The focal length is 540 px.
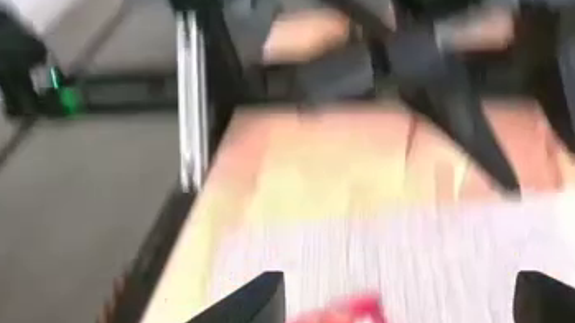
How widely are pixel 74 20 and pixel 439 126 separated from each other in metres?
3.022

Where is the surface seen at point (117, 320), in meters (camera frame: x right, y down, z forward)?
(-0.126, 0.119, 0.410)

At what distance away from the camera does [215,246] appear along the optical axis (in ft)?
1.452

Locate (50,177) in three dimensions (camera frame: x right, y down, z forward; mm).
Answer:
(-843, 61, 2036)

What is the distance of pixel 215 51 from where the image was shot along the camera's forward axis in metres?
0.521

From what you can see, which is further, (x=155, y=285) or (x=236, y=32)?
(x=236, y=32)

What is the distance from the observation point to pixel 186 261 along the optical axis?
438mm

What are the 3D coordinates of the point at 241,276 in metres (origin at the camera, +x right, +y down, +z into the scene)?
(-0.034, 0.088, 0.412)

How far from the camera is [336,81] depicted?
20.6 cm

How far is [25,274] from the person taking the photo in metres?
1.705

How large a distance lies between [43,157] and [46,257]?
0.543m

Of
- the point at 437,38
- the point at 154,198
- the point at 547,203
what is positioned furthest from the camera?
the point at 154,198

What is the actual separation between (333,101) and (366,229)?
0.208 meters

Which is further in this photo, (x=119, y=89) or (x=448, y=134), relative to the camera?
(x=119, y=89)

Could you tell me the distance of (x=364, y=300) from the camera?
367mm

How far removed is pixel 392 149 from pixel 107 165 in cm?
170.0

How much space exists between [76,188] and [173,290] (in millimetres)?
1659

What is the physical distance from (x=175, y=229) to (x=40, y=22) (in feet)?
9.618

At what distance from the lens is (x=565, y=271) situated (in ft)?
1.124

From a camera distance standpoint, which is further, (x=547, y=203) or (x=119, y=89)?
(x=119, y=89)

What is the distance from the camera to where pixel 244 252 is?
429mm

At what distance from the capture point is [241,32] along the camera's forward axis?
1.869ft

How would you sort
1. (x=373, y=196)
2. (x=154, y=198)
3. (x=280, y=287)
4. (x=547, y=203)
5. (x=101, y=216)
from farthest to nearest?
(x=101, y=216) > (x=154, y=198) > (x=373, y=196) > (x=547, y=203) > (x=280, y=287)
